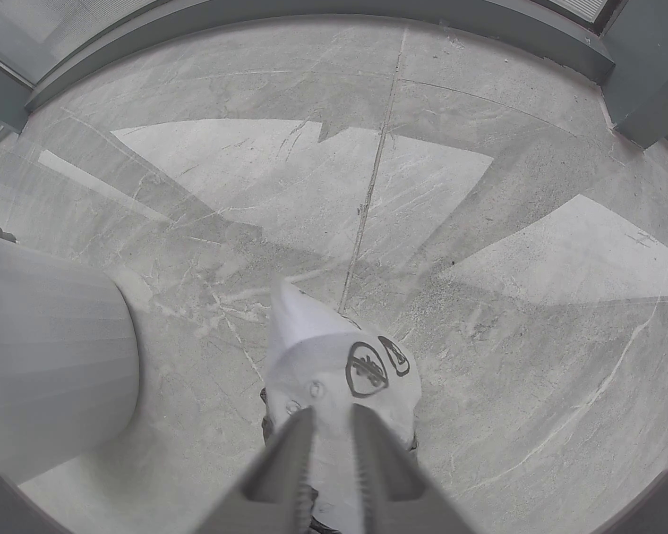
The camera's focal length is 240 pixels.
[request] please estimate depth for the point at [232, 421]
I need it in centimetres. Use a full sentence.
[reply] The distance between the lens and the point at [232, 421] is 16.0 centimetres.
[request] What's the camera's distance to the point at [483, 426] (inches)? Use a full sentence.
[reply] The point at [483, 426] sits 5.5 inches from the camera.
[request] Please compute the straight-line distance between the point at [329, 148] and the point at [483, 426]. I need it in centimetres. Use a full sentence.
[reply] The actual distance between the point at [329, 148] and the point at [483, 426] is close to 24.4 centimetres.
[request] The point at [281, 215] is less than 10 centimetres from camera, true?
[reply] no
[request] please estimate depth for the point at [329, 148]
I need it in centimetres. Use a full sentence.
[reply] Measured from the camera, the point at [329, 148] is 18.9 centimetres away.
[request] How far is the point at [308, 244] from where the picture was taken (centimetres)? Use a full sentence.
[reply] In camera coordinates, the point at [308, 244] has a depth of 17.7 centimetres.
